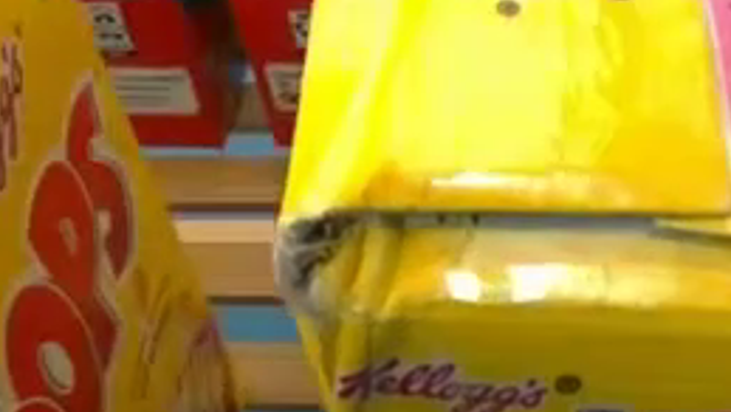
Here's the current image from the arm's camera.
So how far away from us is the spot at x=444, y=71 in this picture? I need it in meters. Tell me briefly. Along the camera's viewing axis, the spot at x=444, y=71 is 0.062 m out.
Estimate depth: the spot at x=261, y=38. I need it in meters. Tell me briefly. The spot at x=261, y=38 appears at a camera distance of 0.201 m.
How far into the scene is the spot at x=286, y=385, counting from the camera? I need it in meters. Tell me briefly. The spot at x=286, y=385 sits 0.186 m from the camera.
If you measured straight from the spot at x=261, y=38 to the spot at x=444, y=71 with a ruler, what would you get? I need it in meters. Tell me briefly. distance from the spot at x=261, y=38 to the spot at x=444, y=71 is roughly 0.144 m
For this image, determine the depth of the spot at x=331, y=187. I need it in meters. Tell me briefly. The spot at x=331, y=187 is at a depth of 0.058 m.
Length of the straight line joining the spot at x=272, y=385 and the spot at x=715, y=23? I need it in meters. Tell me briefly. Measured in 3D, the distance from the spot at x=272, y=385 to the spot at x=715, y=23 is 0.137 m.
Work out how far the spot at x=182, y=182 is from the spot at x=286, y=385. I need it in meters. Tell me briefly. The spot at x=182, y=182 and the spot at x=286, y=385 sit about 0.063 m from each other.
